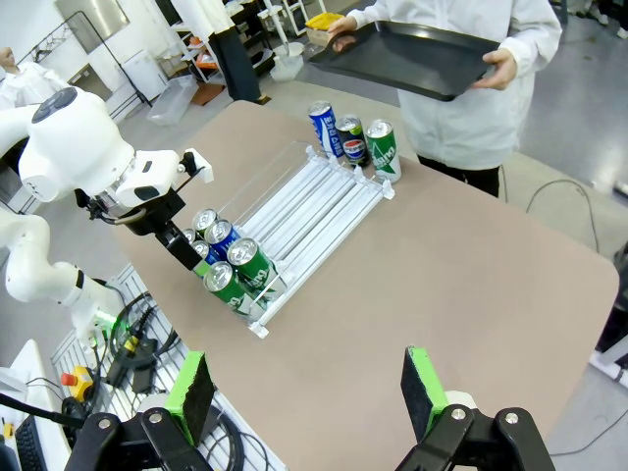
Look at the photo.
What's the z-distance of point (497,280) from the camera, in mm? 534
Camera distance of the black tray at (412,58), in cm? 61.3
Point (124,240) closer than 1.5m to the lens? yes
